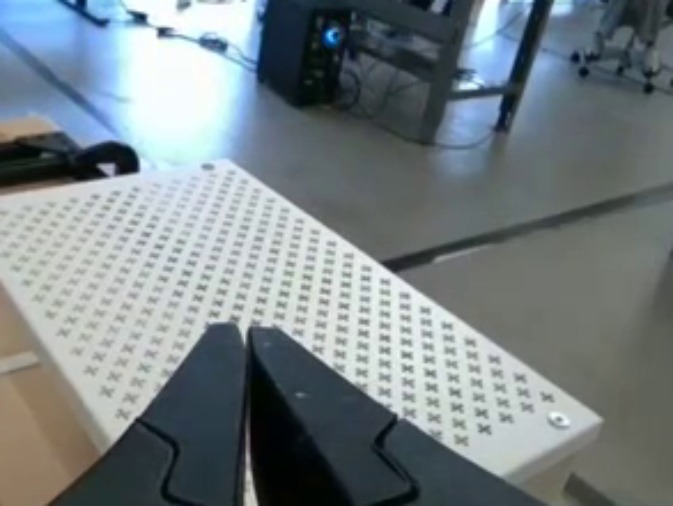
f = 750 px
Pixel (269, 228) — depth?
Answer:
about 0.49 m
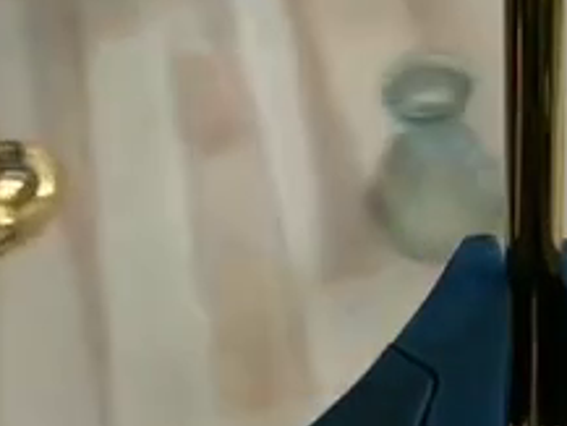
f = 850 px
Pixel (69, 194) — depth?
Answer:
about 0.46 m
